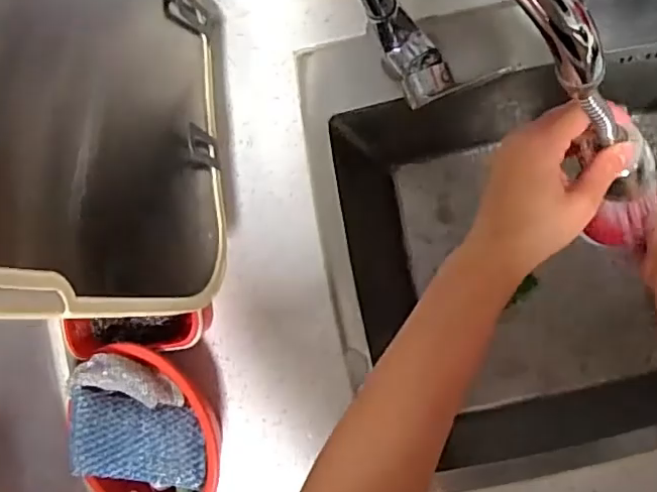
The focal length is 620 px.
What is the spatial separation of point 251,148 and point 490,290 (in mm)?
337

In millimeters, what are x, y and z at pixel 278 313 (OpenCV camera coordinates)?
(-50, 64, 598)

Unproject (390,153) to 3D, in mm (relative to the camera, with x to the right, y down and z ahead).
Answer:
(73, -108, 729)

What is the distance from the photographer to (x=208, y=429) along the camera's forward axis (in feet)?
1.763

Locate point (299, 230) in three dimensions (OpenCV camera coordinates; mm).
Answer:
(-28, -14, 599)

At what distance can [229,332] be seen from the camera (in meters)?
0.611

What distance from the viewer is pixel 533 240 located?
35.2 centimetres

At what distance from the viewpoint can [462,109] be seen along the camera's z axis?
656 mm

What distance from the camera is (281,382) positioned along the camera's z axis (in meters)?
0.596

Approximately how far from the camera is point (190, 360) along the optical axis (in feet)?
2.049

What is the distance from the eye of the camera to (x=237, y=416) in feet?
1.976

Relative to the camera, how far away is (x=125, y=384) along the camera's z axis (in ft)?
1.808

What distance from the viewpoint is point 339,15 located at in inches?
24.25
